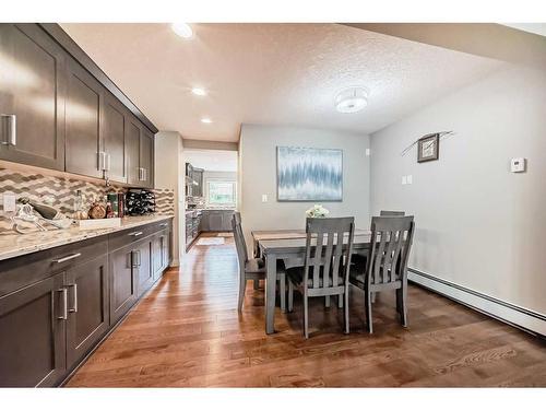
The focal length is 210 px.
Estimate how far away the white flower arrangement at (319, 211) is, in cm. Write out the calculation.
Endpoints: (305, 212), (329, 212)
Physical size ~ 29.8 cm
Apparent size = 329 - 305 = 24 px
Depth = focal length * physical size / apparent size = 210 * 29.8 / 24 = 260.8 cm
